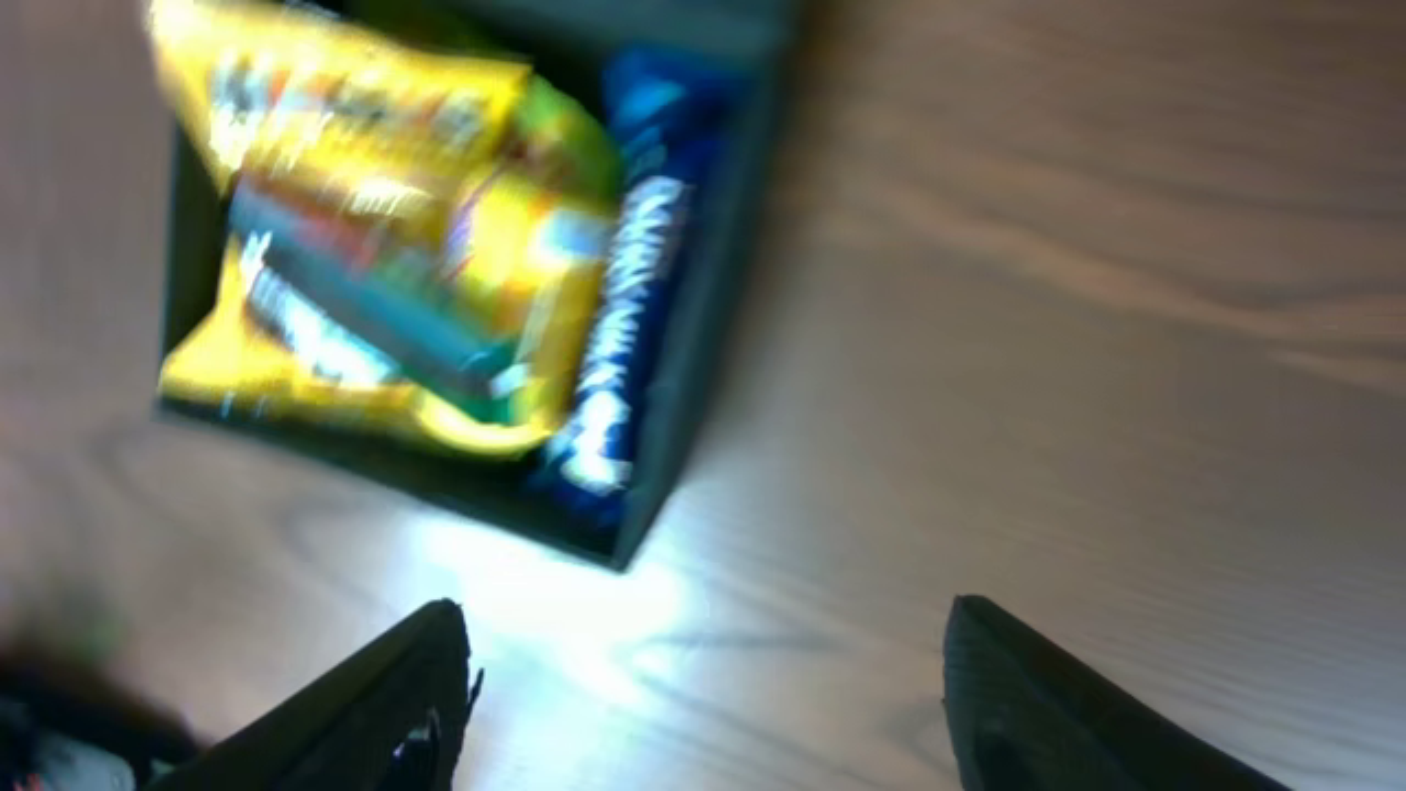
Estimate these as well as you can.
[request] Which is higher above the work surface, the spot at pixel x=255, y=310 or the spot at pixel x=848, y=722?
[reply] the spot at pixel x=255, y=310
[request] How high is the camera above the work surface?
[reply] 30.5 centimeters
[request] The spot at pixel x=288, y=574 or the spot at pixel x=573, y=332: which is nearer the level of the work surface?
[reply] the spot at pixel x=288, y=574
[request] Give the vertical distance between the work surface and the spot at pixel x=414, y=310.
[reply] 8.1 centimeters
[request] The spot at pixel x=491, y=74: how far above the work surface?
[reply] 4.1 centimeters
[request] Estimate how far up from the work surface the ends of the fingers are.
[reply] 22.2 centimeters
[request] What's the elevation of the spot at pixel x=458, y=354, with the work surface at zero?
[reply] 8.3 centimeters
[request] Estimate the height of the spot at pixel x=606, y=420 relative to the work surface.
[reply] 6.8 centimeters
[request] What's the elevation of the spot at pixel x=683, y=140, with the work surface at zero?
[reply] 4.9 centimeters
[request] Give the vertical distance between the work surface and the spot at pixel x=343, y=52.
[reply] 6.7 centimeters
